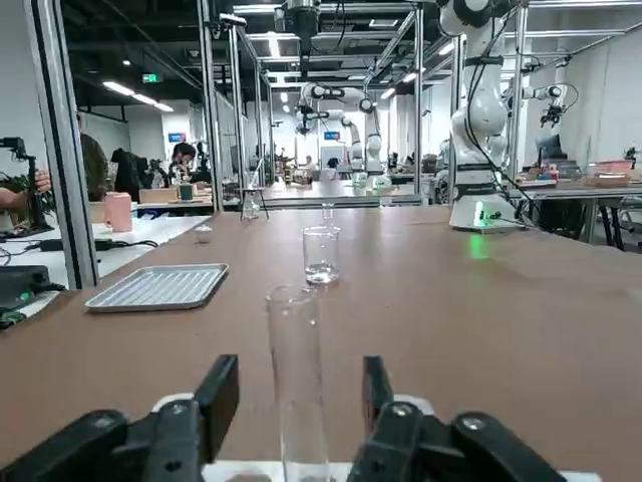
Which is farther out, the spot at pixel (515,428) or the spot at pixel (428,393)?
The spot at pixel (428,393)
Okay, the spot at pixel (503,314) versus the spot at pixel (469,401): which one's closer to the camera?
The spot at pixel (469,401)
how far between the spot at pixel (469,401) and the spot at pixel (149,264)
About 0.797 m
